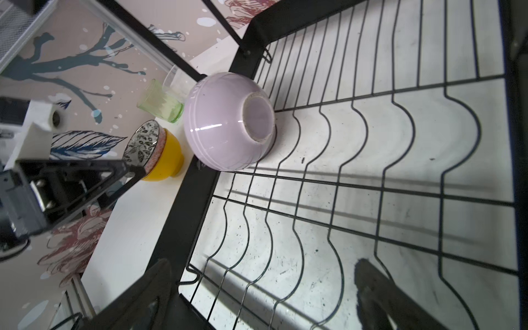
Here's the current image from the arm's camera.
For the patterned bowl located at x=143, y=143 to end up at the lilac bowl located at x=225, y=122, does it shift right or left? right
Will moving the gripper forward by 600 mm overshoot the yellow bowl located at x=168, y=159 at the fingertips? Yes.
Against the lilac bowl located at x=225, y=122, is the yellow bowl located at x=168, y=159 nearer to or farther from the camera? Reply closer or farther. farther
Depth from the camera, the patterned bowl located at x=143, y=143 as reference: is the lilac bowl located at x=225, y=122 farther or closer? closer
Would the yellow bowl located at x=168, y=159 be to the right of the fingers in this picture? No.
